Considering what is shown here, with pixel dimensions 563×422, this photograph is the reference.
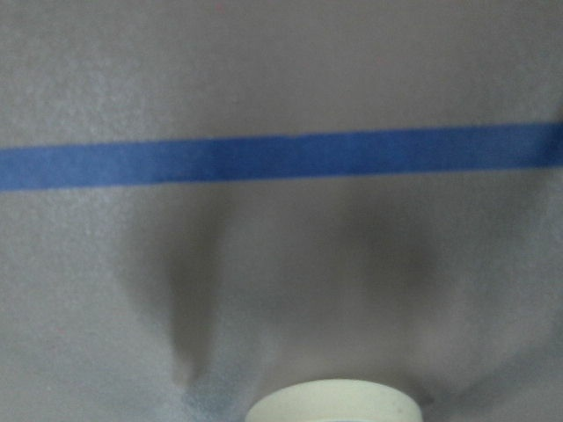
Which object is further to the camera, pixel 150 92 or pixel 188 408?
pixel 188 408

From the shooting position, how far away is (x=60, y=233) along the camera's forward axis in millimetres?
105

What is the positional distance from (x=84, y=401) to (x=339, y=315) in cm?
10.5

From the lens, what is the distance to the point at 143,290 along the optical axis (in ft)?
0.386

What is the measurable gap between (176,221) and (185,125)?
1.06 inches

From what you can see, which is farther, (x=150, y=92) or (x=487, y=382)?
(x=487, y=382)

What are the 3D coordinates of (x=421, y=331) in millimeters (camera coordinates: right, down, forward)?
(45, 38, 130)

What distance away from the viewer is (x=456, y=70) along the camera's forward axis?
0.263 ft

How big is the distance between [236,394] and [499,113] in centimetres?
12.6

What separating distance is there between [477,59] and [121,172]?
0.259 feet

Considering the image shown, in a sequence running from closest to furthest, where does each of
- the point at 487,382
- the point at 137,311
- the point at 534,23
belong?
the point at 534,23 → the point at 137,311 → the point at 487,382

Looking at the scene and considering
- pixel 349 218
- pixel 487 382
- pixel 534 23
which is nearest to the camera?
pixel 534 23

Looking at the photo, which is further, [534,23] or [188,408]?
[188,408]

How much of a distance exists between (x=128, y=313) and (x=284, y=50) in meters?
0.090

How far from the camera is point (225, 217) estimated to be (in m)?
0.102

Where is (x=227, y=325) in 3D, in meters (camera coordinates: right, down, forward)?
(-0.017, 0.035, 0.127)

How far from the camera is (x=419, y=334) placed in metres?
0.131

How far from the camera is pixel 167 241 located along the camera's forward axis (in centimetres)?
10.6

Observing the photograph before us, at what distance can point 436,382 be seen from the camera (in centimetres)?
14.8

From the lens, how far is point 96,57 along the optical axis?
0.257 ft

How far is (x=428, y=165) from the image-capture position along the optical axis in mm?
93

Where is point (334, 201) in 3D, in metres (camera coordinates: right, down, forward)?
(0.013, -0.003, 0.099)

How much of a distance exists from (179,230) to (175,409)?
0.297 feet
